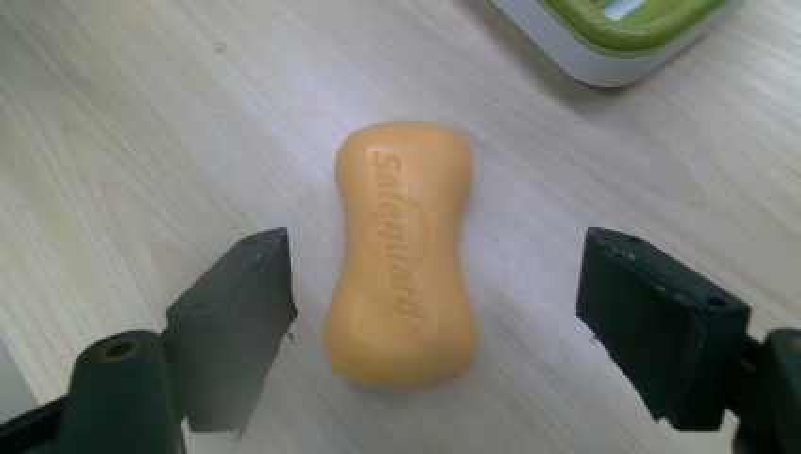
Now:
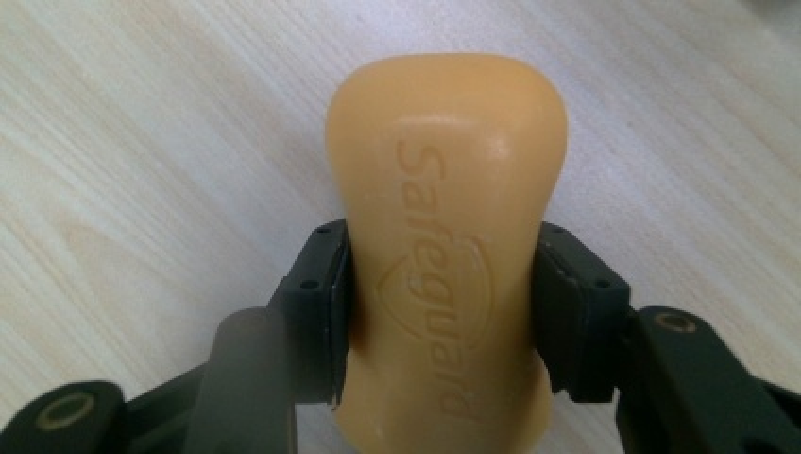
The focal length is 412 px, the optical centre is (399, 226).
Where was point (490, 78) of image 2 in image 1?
[418, 131]
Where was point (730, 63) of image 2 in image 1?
[571, 141]
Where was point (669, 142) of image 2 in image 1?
[544, 184]
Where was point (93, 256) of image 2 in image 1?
[166, 263]
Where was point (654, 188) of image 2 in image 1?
[540, 211]
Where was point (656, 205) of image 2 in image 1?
[543, 222]
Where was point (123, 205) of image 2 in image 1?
[195, 229]
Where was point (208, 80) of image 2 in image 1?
[264, 155]
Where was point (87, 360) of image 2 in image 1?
hidden
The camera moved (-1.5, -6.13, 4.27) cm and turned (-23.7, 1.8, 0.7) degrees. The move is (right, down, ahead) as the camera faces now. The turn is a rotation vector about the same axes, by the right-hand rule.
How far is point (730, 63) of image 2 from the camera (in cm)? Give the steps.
In image 1: (571, 141)
Lens distortion: small
Corrected for the turn = (571, 141) rotated by (23.7, -1.8, -0.7) degrees = (586, -66)
Parallax in x = 586 - 730 = -144 px
Pixels from centre = 586 - 399 = 187 px
Depth = (focal length · move right - pixels from centre · move ahead) / parallax = (412 · (-1.5) - 187 · 4.27) / (-144) = (-618 - 798.49) / (-144) = -1416.49 / (-144) = 9.8 cm
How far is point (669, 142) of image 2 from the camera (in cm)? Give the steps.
In image 1: (544, 184)
Lens distortion: small
Corrected for the turn = (544, 184) rotated by (23.7, -1.8, -0.7) degrees = (547, -8)
Parallax in y = -8 - 142 = -150 px
Pixels from centre = -8 - 226 = -234 px
Depth = (focal length · move down - pixels from centre · move ahead) / parallax = (412 · (-6.13) - (-234) · 4.27) / (-150) = (-2525.56 - (-999.18)) / (-150) = -1526.38 / (-150) = 10.2 cm
